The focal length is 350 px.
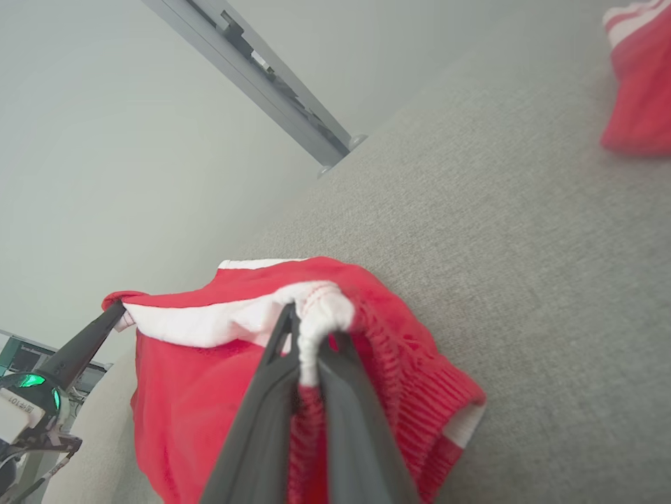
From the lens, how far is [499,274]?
141 mm

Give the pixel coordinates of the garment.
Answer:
(186,391)

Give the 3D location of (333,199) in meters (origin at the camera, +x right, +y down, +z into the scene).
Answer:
(-0.002, -0.042, 0.279)

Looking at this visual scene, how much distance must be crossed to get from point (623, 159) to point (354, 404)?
0.449 feet

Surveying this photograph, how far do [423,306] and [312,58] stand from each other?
44.1 cm

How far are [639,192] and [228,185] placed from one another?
1.835 ft

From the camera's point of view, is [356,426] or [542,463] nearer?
[356,426]

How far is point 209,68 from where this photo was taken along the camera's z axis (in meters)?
0.456

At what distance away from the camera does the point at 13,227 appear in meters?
0.544

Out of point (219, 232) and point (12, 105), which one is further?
point (219, 232)

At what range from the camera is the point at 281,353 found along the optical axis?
0.079m

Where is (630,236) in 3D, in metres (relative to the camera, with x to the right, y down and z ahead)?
(0.096, -0.005, 0.117)

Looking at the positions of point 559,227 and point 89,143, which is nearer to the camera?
point 559,227

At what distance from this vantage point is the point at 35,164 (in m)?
0.480

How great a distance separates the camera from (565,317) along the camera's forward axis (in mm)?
118

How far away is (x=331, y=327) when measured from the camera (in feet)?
0.255

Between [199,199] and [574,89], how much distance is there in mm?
563

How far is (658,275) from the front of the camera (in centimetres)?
10.7
